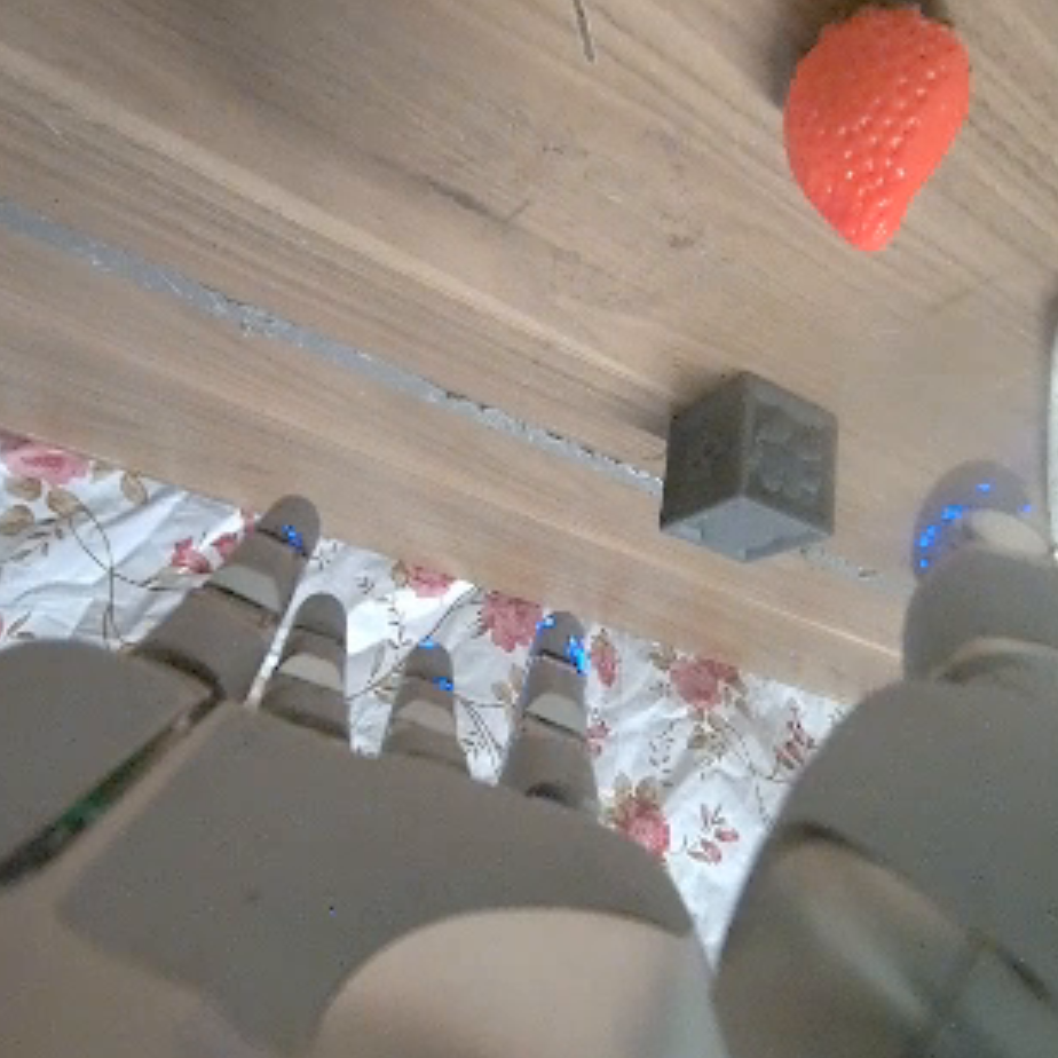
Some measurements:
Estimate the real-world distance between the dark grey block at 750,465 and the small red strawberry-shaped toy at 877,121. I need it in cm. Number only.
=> 15.1
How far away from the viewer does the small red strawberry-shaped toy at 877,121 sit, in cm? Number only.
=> 16.8
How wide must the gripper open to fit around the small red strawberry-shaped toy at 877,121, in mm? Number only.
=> 38
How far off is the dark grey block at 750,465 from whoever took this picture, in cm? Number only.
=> 31.1
